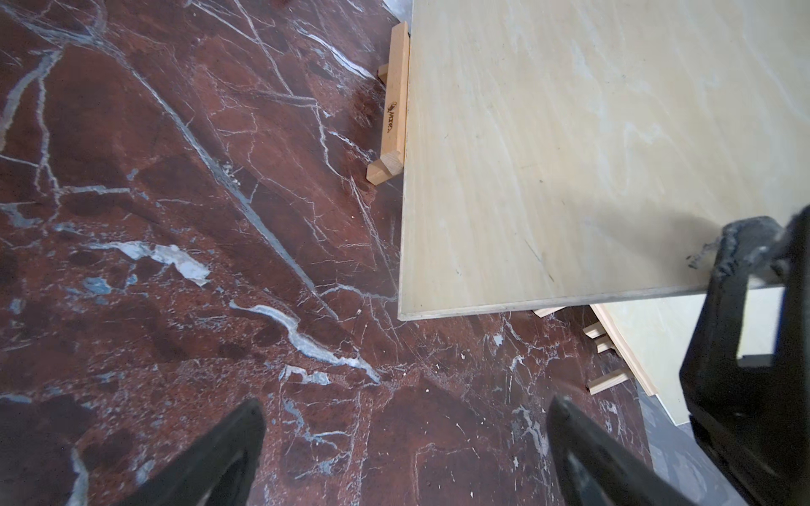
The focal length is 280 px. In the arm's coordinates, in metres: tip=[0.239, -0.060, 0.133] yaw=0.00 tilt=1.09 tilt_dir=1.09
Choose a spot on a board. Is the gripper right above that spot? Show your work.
Board: pixel (608, 127)
Where the gripper would land: (271, 404)
Gap right in the picture: about 0.124 m
Gap up in the picture: about 0.155 m
Picture right, in the arm's axes = (cos(yaw), sin(yaw)) = (cos(0.00), sin(0.00)) = (1.000, 0.000)
Picture up, in the arm's axes = (-sin(yaw), cos(yaw)) = (0.000, 1.000)
Move = gap right * picture right + gap up * picture up = 0.124 * (1.000, 0.000) + 0.155 * (0.000, 1.000) = (0.124, 0.155) m
Goal = tip + move = (0.239, -0.060) + (0.124, 0.155) = (0.363, 0.095) m
Distance to move = sqrt(0.124^2 + 0.155^2) = 0.198 m
Lined up (within 0.02 m)? 0.198 >= 0.02, so no
